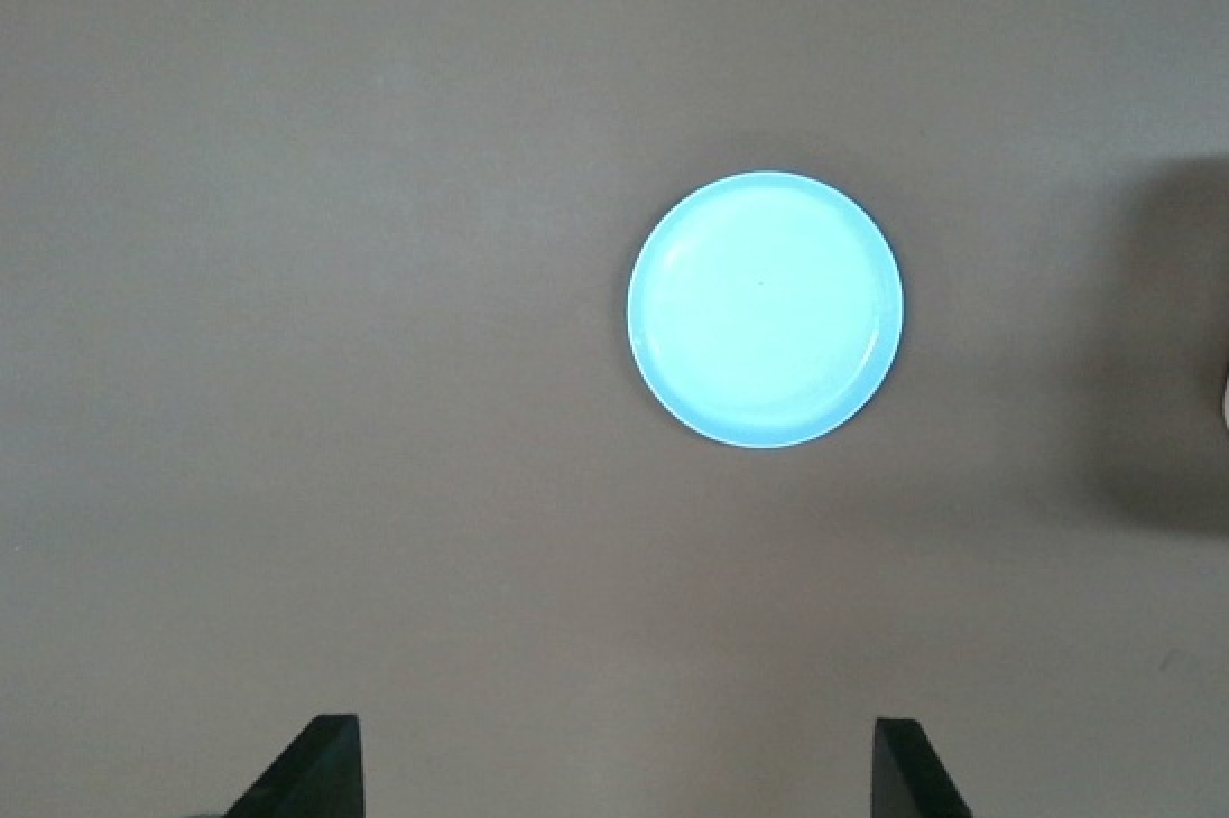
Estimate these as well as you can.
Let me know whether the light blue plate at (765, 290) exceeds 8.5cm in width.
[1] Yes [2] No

1

